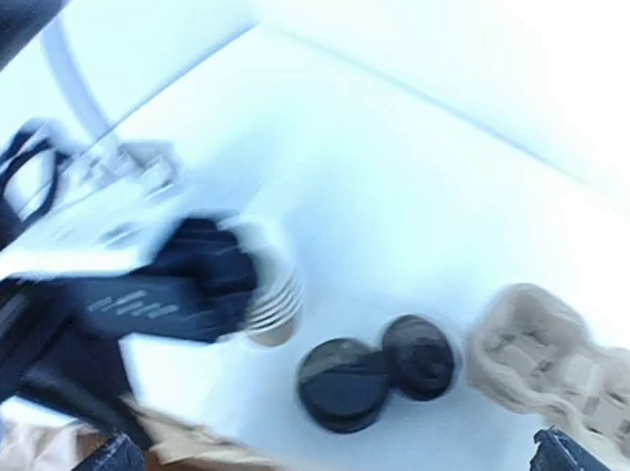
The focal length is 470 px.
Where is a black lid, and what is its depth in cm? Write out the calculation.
Position in the image: (341, 375)
Edges: (322, 426), (363, 343)
Size in pixels = √((363 − 322)² + (426 − 343)²) = 93 px
Real size ≈ 8.8 cm
Depth = focal length × real size ÷ size in pixels = 470 × 8.8 ÷ 93 = 44.5 cm
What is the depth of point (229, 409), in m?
0.449
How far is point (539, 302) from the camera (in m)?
0.411
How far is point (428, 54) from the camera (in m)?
0.633
